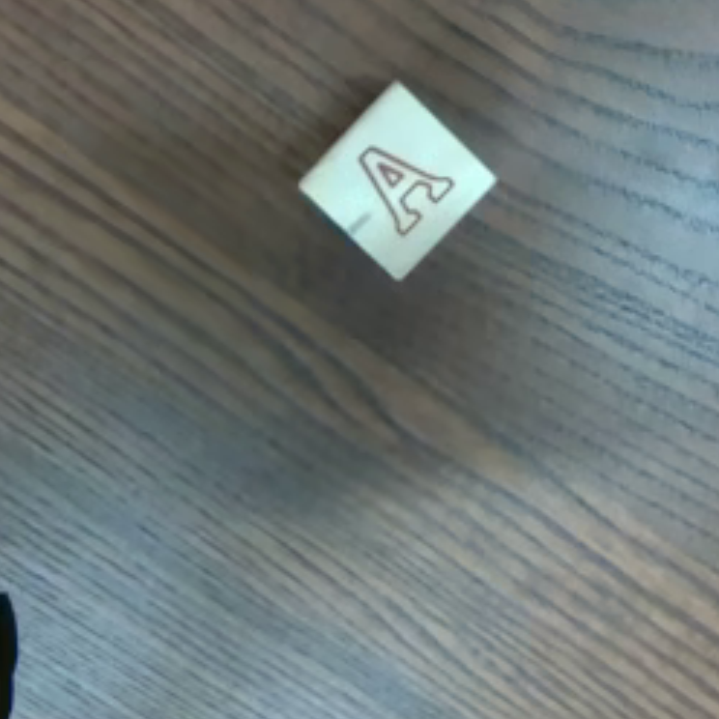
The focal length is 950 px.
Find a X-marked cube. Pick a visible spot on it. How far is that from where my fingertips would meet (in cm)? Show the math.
Where the fingertips would meet: at (432, 642), depth ≈ 9.5 cm
X-marked cube: at (395, 184), depth ≈ 19.3 cm
Forward = object depth - fingertip depth = 19.3 - 9.5 = 9.8 cm
Right of the fingertips ≈ -0.8 cm
Down from the fingertips ≈ -5.9 cm
Distance = √(forward² + right² + down²) = √(9.8² + (-0.8)² + (-5.9)²) = 11.5 cm
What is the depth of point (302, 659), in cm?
24.6
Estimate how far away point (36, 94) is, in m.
0.219
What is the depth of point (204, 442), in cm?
23.5
